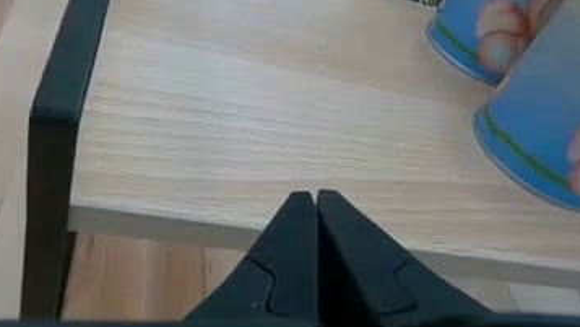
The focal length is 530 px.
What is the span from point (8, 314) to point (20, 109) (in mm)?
152

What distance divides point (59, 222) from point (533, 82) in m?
0.188

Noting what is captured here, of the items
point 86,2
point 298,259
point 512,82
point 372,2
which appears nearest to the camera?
point 298,259

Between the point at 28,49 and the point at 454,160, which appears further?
the point at 28,49

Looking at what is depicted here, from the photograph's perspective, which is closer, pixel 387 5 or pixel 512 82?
pixel 512 82

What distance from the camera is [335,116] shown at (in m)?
0.211

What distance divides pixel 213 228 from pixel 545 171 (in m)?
0.145

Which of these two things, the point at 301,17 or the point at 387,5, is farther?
the point at 387,5

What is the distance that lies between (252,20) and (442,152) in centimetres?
10.4

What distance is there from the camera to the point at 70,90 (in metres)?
0.123

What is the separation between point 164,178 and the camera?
0.155 m

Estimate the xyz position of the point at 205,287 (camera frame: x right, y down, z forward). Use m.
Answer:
(-0.049, 0.071, 0.306)

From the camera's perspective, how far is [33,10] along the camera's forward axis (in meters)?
0.427

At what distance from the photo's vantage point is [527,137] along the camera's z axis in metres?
0.224

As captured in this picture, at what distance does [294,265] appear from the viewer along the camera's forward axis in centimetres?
7.3

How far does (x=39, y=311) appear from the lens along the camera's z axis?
0.537 ft

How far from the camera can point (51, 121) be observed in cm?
11.7

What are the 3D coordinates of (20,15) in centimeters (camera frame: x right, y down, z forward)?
(-22.6, -12.4, 41.6)

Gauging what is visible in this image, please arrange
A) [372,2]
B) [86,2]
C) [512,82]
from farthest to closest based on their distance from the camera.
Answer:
[372,2]
[512,82]
[86,2]

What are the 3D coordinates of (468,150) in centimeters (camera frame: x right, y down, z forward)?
(7.5, -0.6, 22.9)

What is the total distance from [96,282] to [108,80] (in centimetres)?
14.9

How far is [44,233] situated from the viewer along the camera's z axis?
0.464ft

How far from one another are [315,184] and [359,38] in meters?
0.119
